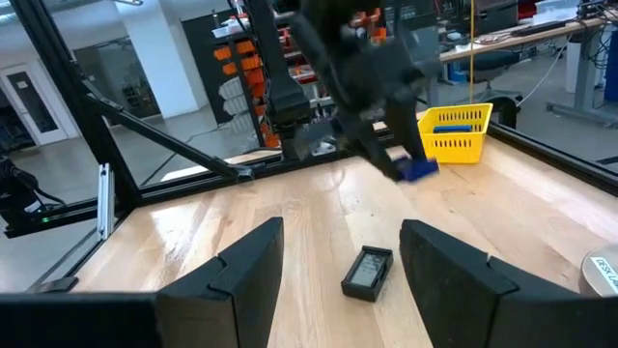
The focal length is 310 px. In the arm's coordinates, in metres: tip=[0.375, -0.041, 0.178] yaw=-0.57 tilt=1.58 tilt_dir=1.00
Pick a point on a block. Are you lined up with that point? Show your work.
Block: at (416, 169)
Where the gripper would land if it went straight down: below the image
Gap right in the image ≈ 0.089 m
Gap up in the image ≈ 0.219 m
Image right, in the arm's axes = (cos(yaw), sin(yaw)) = (cos(-0.57), sin(-0.57)) = (0.842, -0.540)
Image up, in the arm's axes = (-sin(yaw), cos(yaw)) = (0.540, 0.842)
Move = gap right × image right + gap up × image up = 0.089 × (0.842, -0.540) + 0.219 × (0.540, 0.842) = (0.193, 0.136) m
Goal = tip + move = (0.375, -0.041) + (0.193, 0.136) = (0.568, 0.095) m
Length of the move = √(0.193² + 0.136²) = 0.236 m
Lined up (within 0.02 m)? 0.236 ≥ 0.02, so no
